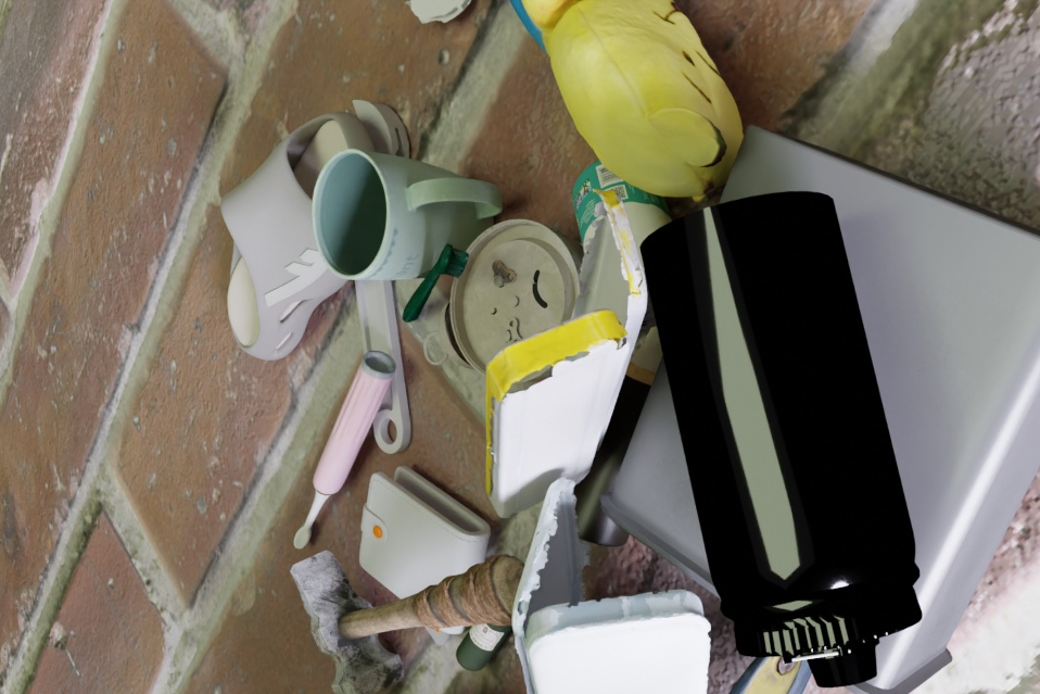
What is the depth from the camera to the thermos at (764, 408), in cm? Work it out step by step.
Opposite edges: (733, 201), (842, 686)
Real size across the view: about 21.0 cm
Size in pixels = sqrt((842 - 733)^2 + (686 - 201)^2) = 497 px
Focal length: about 1000 px
Depth = focal length * real size / size in pixels = 1000 * 21.0 / 497 = 42.3 cm
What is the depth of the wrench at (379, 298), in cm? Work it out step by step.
Opposite edges: (381, 105), (381, 450)
Real size across the view: about 26.9 cm
Size in pixels = 450 - 105 = 345 px
Depth = focal length * real size / size in pixels = 1000 * 26.9 / 345 = 78.0 cm
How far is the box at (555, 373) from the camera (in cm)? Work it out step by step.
Opposite edges: (624, 203), (499, 516)
Real size across the view: about 17.0 cm
Size in pixels = sqrt((624 - 499)^2 + (516 - 203)^2) = 337 px
Depth = focal length * real size / size in pixels = 1000 * 17.0 / 337 = 50.4 cm
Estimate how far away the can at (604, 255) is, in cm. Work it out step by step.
Opposite edges: (620, 178), (621, 323)
Real size across the view: about 8.5 cm
Size in pixels = sqrt((621 - 620)^2 + (323 - 178)^2) = 145 px
Depth = focal length * real size / size in pixels = 1000 * 8.5 / 145 = 58.6 cm
